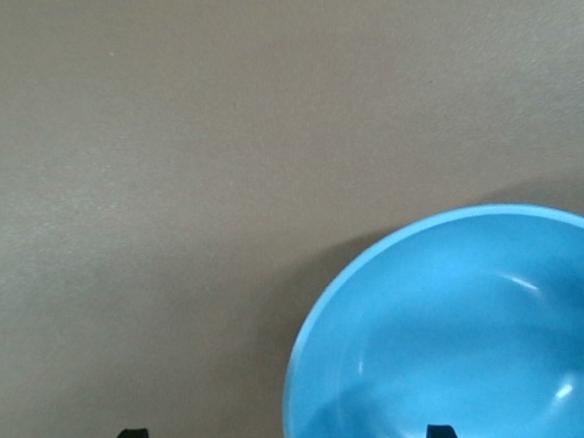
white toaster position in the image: not visible
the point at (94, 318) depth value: 22 centimetres
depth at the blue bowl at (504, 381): 19 centimetres
